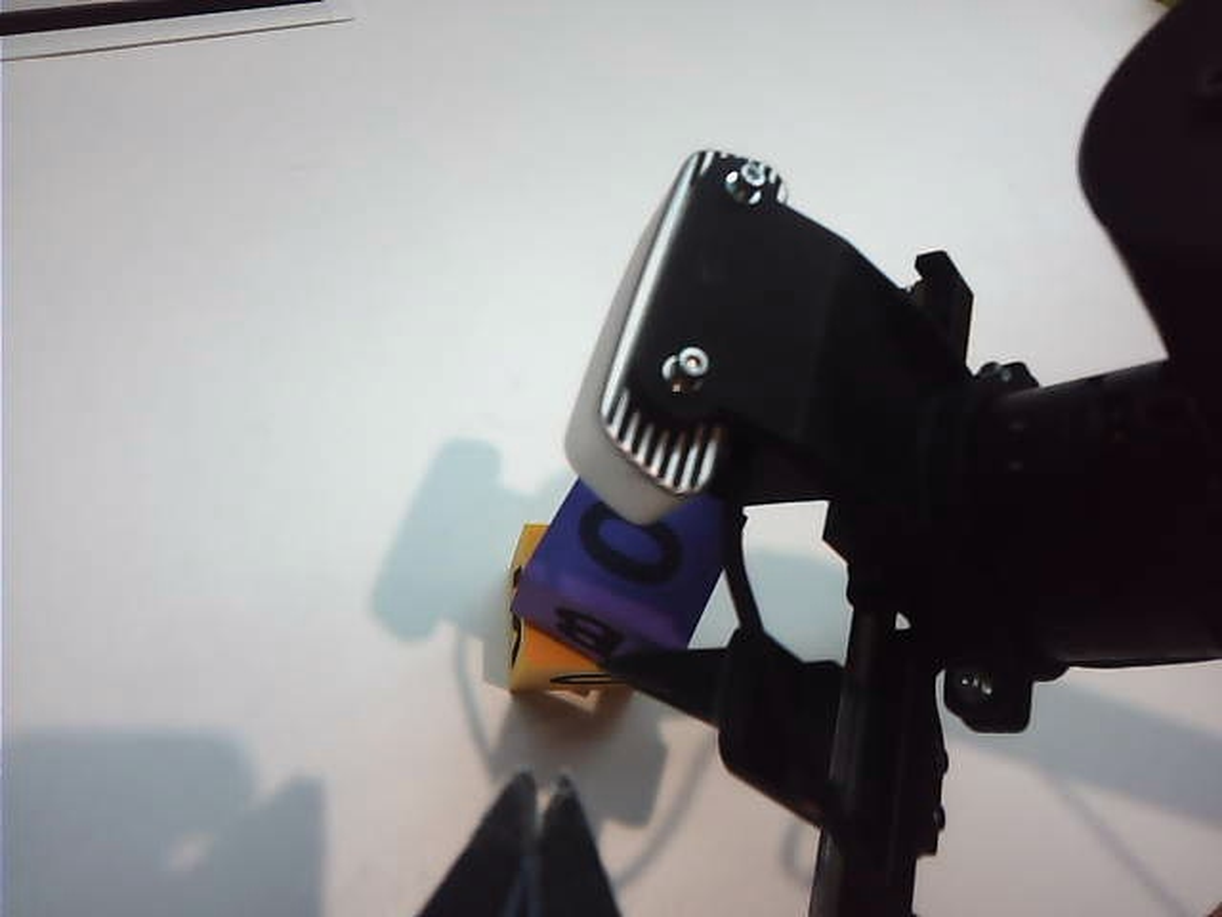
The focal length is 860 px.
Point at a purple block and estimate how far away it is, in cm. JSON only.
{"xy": [608, 583], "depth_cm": 25.2}
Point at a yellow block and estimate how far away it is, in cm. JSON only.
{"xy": [545, 663], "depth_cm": 29.2}
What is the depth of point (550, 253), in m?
0.426
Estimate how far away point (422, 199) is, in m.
0.419
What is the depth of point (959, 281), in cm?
24.5
